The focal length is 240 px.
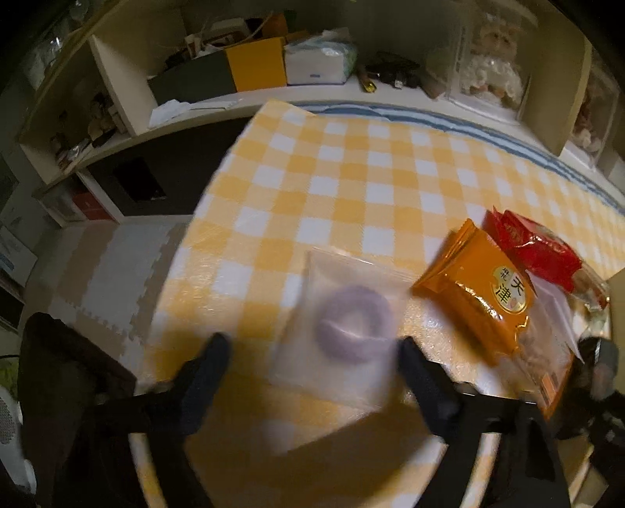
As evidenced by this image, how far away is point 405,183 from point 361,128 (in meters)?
0.07

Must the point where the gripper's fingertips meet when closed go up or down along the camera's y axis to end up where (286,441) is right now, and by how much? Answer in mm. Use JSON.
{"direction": "down", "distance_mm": 41}

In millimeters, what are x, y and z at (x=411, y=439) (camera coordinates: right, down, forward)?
(46, 77, 90)

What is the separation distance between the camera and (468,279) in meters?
0.10

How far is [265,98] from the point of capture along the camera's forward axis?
0.782 ft

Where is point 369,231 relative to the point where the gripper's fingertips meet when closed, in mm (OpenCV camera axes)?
(32, -58, 7)

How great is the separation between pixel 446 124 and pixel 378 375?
0.743 feet

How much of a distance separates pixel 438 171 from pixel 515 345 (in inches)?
5.18

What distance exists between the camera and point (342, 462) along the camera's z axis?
0.09m

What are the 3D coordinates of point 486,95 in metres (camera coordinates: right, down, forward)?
(0.230, -0.234, 0.204)

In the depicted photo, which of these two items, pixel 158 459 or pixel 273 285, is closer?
pixel 158 459

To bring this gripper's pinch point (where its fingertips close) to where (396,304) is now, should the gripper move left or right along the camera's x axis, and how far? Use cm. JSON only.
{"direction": "right", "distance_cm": 4.1}

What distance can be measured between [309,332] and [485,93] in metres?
0.36

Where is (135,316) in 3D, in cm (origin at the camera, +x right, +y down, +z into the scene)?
(-42.3, 10.6, 48.4)

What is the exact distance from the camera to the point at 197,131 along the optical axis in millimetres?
284

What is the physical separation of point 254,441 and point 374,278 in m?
0.10

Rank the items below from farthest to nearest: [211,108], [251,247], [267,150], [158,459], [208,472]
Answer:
1. [211,108]
2. [267,150]
3. [251,247]
4. [208,472]
5. [158,459]

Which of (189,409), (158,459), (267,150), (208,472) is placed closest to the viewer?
(158,459)

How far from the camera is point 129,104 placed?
256 mm

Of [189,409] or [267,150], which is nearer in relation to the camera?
[189,409]

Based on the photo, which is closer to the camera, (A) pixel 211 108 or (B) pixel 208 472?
(B) pixel 208 472

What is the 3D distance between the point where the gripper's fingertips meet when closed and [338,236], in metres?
0.06

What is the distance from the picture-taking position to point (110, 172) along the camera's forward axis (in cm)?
35.9

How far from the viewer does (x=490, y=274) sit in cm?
10.1

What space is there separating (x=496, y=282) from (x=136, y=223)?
830 mm

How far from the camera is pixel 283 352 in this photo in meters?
0.11

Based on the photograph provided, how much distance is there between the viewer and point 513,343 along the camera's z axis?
8.4 cm
